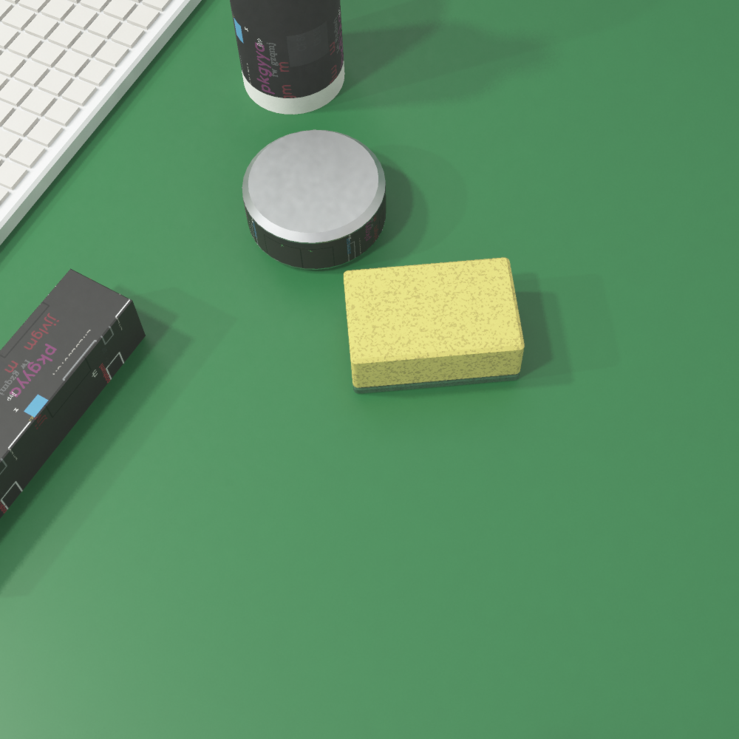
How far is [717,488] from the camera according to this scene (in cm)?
61.5

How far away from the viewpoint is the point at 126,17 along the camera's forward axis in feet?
2.568

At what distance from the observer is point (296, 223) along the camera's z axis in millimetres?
666

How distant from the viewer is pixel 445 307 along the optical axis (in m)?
0.633

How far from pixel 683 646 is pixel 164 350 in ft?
1.067

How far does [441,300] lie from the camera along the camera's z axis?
63.6 centimetres

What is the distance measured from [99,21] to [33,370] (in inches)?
11.17

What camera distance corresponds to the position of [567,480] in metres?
0.619

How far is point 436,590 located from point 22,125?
39.6 centimetres

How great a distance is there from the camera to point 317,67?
725 millimetres

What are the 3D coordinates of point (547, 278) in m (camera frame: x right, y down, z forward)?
(0.106, -0.054, 0.685)

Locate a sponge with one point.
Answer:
[433, 325]

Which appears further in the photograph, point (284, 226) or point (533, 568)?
point (284, 226)

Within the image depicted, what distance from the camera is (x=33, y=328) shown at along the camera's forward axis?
2.069 ft

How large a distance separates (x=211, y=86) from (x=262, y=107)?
4.0cm

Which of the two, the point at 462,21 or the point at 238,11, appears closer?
the point at 238,11

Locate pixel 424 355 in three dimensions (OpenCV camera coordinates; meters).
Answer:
(0.029, -0.008, 0.620)
